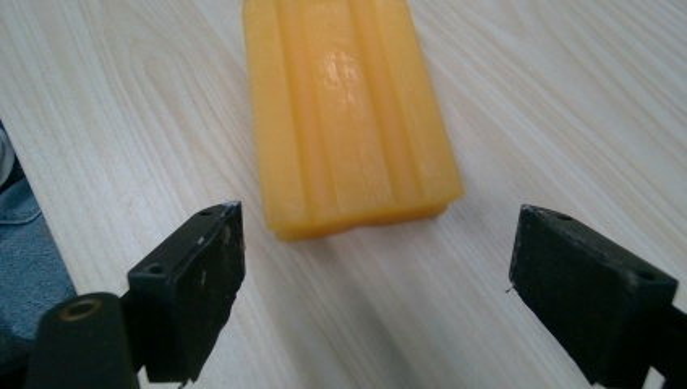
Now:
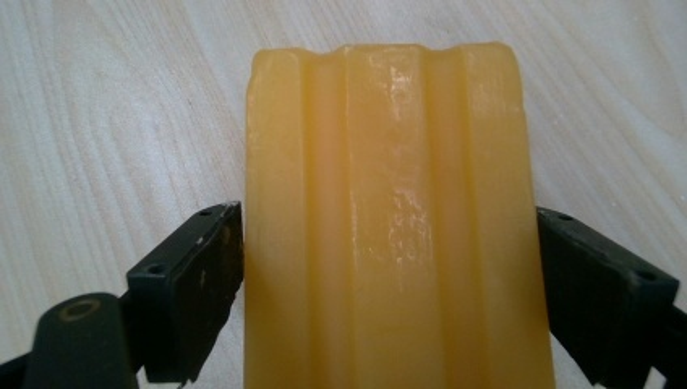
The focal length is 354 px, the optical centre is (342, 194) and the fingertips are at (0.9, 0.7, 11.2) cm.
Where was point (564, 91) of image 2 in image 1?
[445, 17]
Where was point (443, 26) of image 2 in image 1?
out of view
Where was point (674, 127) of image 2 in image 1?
[517, 29]
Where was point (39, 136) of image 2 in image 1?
[98, 85]
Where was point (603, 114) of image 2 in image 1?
[472, 28]
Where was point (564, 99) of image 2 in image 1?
[446, 23]
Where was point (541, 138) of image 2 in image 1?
[435, 47]
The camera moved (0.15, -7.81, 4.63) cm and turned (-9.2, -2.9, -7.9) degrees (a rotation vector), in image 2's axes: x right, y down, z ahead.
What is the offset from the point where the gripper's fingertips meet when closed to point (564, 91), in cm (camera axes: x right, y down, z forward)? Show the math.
Match in image 1: (445, 17)
Lens distortion: small
With the camera's turn undone = (445, 17) rotated by (9.2, 2.9, 7.9) degrees = (507, -45)
Shift in y = -45 - 91 = -136 px
Pixels from centre = -45 - 194 = -239 px
Depth = (focal length × move down - pixels from centre × move ahead) / shift = (354 × (-7.81) - (-239) × 4.63) / (-136) = (-2764.74 - (-1106.57)) / (-136) = -1658.17 / (-136) = 12.2 cm
Right of the camera = (x - centre x) × depth / focal length = (564 - 342) × 12.2 / 354 = 7.7 cm
Down from the camera = (y - centre y) × depth / focal length = (91 - 194) × 12.2 / 354 = -3.5 cm
From the fingertips = (right, down, depth) - fingertips = (7.7, -3.5, 12.2) - (0.9, 0.7, 11.2) = (6.8, -4.2, 1.0) cm
Between the fingers? no
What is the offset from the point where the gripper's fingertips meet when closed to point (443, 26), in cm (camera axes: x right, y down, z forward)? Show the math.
Match in image 1: out of view, so can't triangulate
Depth ≈ 12.4 cm
Right of the camera = (x - centre x) × depth / focal length = (443 - 342) × 12.4 / 354 = 3.5 cm
Down from the camera = (y - centre y) × depth / focal length = (26 - 194) × 12.4 / 354 = -5.9 cm
From the fingertips = (right, down, depth) - fingertips = (3.5, -5.9, 12.4) - (0.9, 0.7, 11.2) = (2.6, -6.6, 1.2) cm
Between the fingers? no
